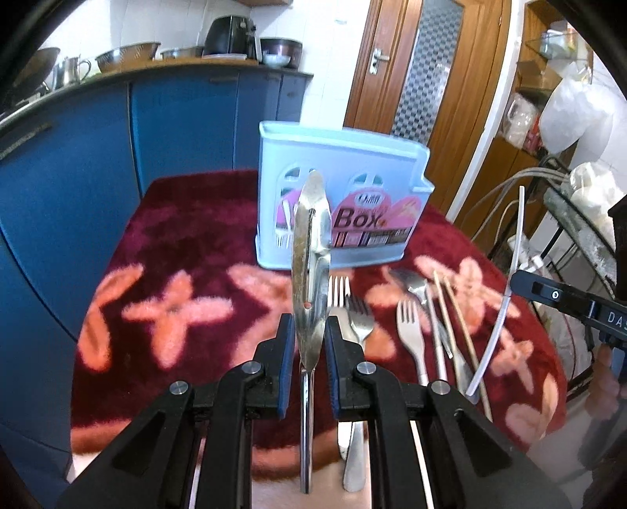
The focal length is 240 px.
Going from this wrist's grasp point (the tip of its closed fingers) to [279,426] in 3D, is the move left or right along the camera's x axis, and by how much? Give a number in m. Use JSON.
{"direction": "left", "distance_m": 0.023}

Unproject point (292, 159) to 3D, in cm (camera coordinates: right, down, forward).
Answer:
(-1.6, -8.2, 18.3)

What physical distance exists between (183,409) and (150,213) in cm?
33.9

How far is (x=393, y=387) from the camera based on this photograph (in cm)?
6.9

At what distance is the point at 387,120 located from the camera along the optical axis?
1286mm

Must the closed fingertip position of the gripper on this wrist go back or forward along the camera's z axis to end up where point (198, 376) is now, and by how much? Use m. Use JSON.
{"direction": "forward", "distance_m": 0.020}

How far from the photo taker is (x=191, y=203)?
33.2 centimetres

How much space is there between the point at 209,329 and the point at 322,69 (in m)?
1.622

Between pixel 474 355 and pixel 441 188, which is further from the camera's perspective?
pixel 441 188

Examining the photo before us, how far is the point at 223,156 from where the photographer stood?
83.1 cm

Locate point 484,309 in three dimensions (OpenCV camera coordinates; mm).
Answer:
(223, 63, 250)

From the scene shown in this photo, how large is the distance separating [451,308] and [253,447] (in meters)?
0.247

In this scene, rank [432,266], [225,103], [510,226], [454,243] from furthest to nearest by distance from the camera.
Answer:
[225,103] → [510,226] → [454,243] → [432,266]

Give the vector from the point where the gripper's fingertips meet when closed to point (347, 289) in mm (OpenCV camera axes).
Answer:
(35, -6, 113)

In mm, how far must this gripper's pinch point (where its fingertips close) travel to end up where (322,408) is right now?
77

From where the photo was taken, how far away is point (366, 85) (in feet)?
3.847

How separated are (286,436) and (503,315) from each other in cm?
18.3

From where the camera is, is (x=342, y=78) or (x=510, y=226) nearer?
(x=510, y=226)

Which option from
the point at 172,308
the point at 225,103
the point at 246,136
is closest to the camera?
the point at 172,308

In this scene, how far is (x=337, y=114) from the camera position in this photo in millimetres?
1362

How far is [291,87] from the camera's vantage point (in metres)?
1.097

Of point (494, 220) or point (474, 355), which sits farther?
point (494, 220)

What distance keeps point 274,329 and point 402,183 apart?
183mm

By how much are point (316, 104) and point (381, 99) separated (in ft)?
1.399

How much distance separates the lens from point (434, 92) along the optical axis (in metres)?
1.071

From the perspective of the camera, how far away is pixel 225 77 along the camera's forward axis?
0.601m

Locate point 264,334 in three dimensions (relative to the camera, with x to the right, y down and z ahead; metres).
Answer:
(-0.040, 0.062, 0.193)
